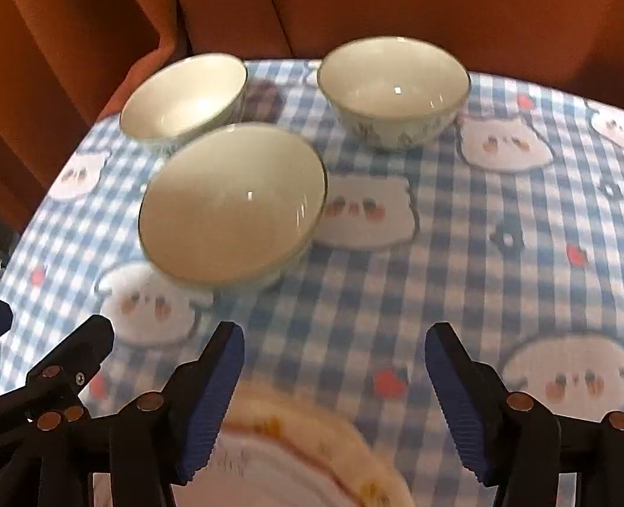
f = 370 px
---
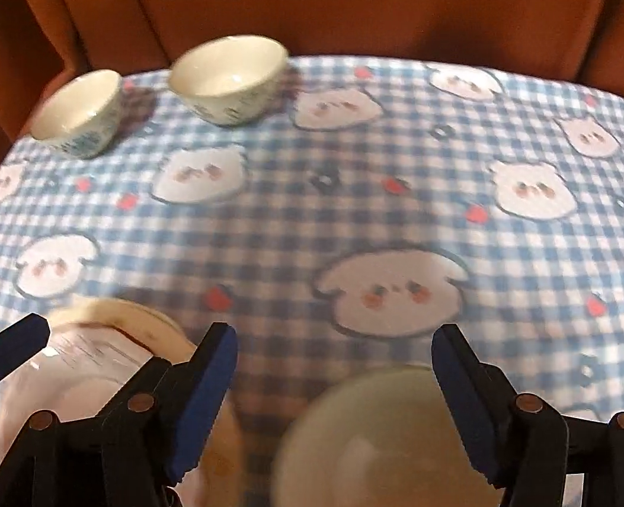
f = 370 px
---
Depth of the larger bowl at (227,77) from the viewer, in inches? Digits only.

14.8

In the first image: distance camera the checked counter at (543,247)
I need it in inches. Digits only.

9.8

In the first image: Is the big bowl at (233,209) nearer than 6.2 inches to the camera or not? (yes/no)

no

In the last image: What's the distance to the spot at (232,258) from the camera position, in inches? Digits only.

11.7

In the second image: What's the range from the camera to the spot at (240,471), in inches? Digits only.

7.0

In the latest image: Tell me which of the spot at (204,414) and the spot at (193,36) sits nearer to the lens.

spot at (204,414)

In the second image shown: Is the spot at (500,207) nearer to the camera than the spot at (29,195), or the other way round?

spot at (500,207)

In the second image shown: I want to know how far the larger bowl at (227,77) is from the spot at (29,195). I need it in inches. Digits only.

11.5

